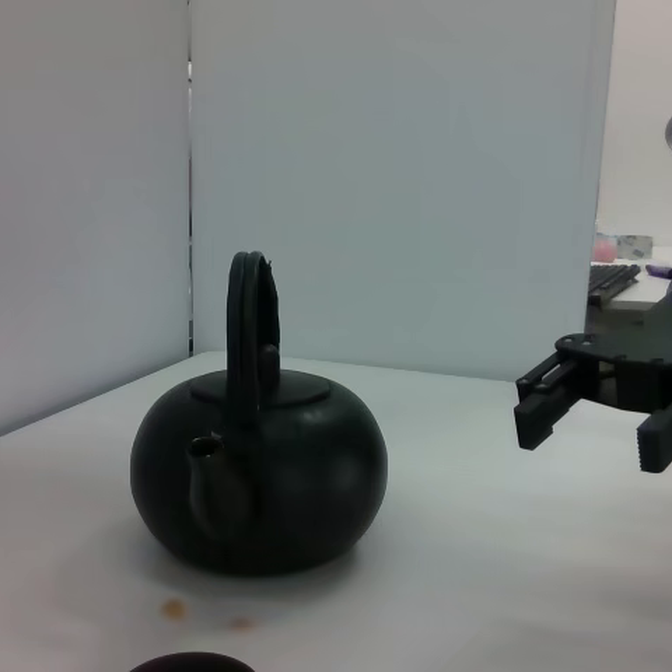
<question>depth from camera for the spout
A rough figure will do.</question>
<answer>34 cm</answer>
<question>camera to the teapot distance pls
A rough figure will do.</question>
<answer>38 cm</answer>
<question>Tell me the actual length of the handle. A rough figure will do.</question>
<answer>8 cm</answer>
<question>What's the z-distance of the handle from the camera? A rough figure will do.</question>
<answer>39 cm</answer>
